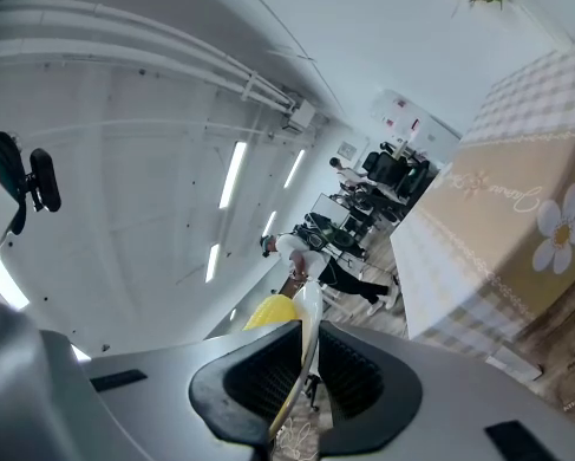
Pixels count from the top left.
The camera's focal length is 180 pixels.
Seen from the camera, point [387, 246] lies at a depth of 270 centimeters.
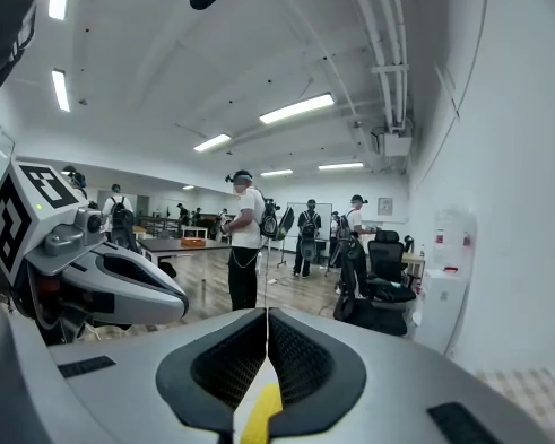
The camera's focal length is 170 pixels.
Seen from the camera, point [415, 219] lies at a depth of 307 centimeters.
